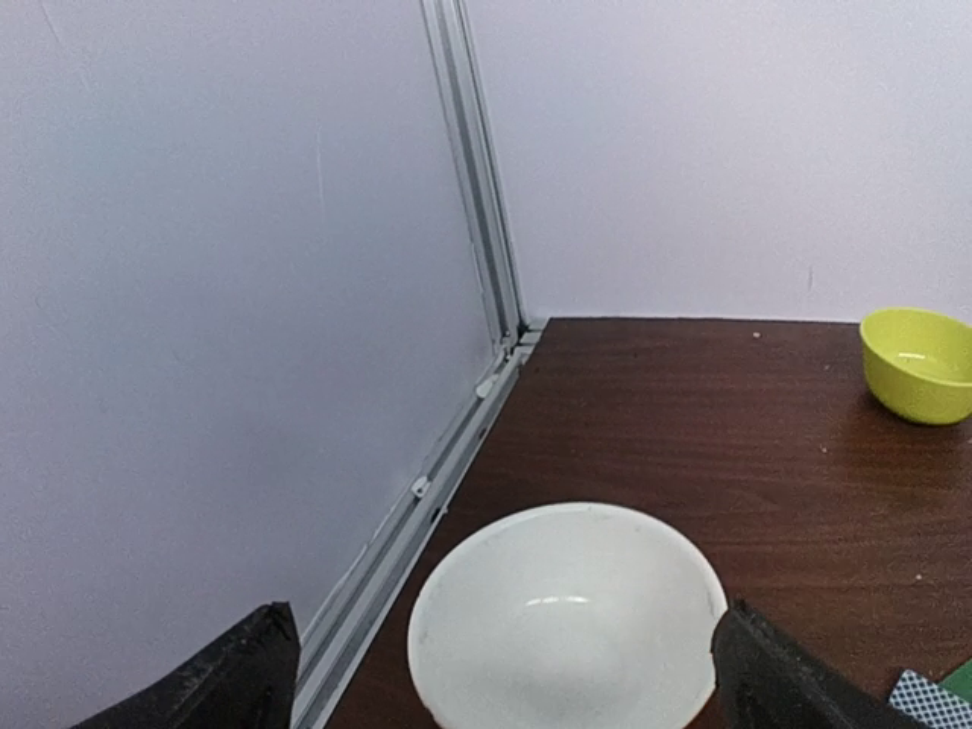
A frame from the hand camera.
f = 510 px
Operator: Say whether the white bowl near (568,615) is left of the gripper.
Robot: no
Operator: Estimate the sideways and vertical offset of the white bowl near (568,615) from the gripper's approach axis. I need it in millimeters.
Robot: 28mm to the right / 96mm down
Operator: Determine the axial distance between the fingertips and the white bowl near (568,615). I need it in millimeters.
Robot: 83mm
